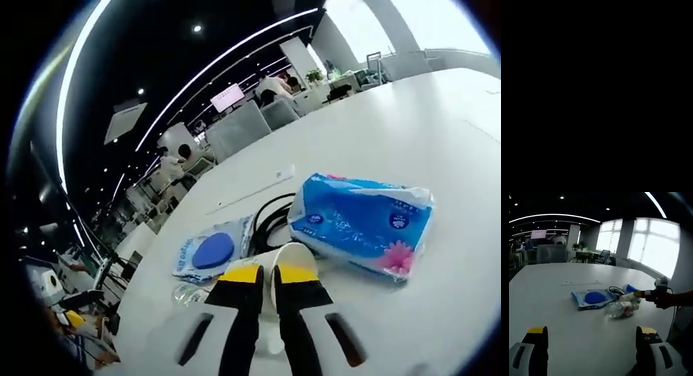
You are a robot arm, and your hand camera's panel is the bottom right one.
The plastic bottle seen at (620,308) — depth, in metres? 0.317 metres
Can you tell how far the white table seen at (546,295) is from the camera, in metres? 0.350 metres
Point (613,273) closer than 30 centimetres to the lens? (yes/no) No
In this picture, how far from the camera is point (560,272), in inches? 25.5 inches
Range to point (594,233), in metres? 4.372 metres
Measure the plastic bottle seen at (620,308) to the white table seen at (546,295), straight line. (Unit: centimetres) 36.7 centimetres
